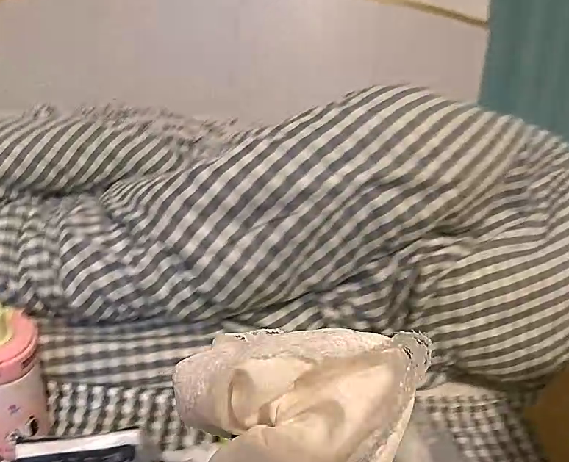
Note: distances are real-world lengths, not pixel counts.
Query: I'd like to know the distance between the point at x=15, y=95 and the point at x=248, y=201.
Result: My estimate is 45.0 in.
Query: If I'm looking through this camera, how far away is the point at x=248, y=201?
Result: Close to 16.6 in.
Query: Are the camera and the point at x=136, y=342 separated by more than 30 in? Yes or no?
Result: No
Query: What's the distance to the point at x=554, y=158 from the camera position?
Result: Somewhere near 23.2 in.
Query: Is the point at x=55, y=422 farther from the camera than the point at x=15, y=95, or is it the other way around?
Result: The point at x=15, y=95 is the farther one.
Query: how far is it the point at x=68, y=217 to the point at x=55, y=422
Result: Looks like 9.0 in.
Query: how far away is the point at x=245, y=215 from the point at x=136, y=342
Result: Roughly 7.2 in.
